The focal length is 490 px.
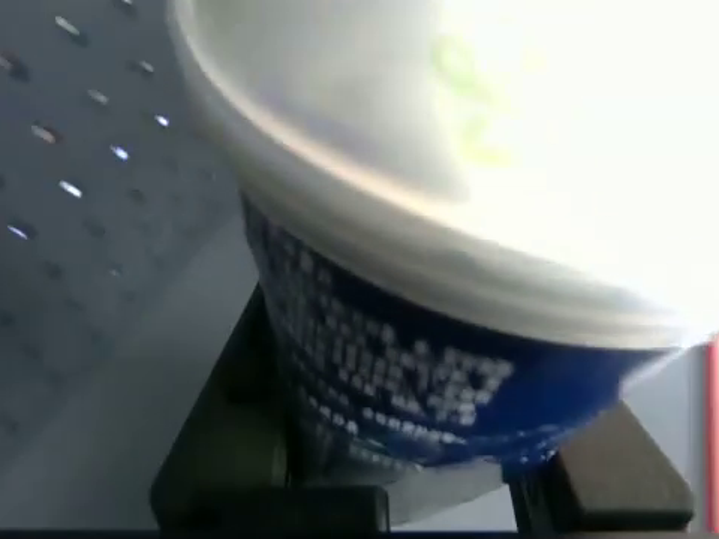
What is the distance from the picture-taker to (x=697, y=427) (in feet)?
0.769

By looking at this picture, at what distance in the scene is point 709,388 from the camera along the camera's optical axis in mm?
248

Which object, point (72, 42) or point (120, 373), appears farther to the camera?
point (120, 373)

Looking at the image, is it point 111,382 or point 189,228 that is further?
point 189,228

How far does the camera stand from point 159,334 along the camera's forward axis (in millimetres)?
243

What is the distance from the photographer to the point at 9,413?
207mm

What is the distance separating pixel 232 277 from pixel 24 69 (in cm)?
13.3

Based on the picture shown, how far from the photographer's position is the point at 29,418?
8.40 inches

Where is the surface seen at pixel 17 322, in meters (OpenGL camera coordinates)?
(-0.142, -0.022, -0.200)

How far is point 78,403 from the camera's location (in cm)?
21.9

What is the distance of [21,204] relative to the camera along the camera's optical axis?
185mm

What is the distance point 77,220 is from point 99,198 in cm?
1.5

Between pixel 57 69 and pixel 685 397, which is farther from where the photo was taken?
pixel 685 397

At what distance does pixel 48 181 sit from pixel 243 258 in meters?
0.106

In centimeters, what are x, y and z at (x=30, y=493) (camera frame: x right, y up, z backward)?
(-13.5, -9.2, -19.7)

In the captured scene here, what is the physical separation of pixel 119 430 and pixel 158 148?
137 mm

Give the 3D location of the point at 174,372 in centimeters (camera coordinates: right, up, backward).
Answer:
(-8.8, -4.9, -23.2)

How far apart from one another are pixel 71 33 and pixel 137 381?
0.148m

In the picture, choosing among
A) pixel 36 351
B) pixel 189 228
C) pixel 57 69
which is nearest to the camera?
pixel 57 69

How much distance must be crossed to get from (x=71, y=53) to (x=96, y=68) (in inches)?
0.53

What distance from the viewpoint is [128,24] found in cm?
20.4

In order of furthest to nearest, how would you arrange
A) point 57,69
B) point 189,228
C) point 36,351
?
1. point 189,228
2. point 36,351
3. point 57,69

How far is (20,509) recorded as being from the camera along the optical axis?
7.60 inches
